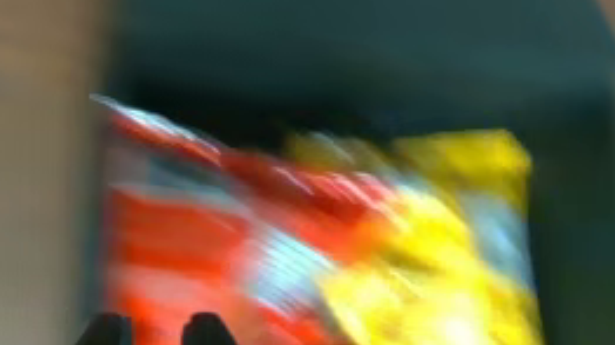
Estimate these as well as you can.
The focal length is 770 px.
Q1. What's the z-distance of the surface at x=198, y=158 from the camera? Reply in plain English.
A1. 29.3 cm or so.

Q2. What distance separates the surface at x=62, y=242 from the camera? Reply in plain English.
A2. About 30.5 cm.

Q3. How far off is the surface at x=536, y=34 from the surface at x=62, y=242? Reply in plain English.
A3. Approximately 20.2 cm.

Q4. What's the distance from my viewpoint to the surface at x=566, y=10? Reply in plain English.
A4. About 32.1 cm.

Q5. Which is nearer to the camera, would you say: the surface at x=536, y=34 or the surface at x=477, y=132? Reply in plain English.
A5. The nearer one is the surface at x=536, y=34.

Q6. In this picture, how far from the camera is the surface at x=144, y=141? Reply in plain English.
A6. It's roughly 28.5 cm from the lens.

Q7. how far the surface at x=566, y=10 from the surface at x=50, y=233
Reply in plain English.
A7. That's roughly 22.5 cm.

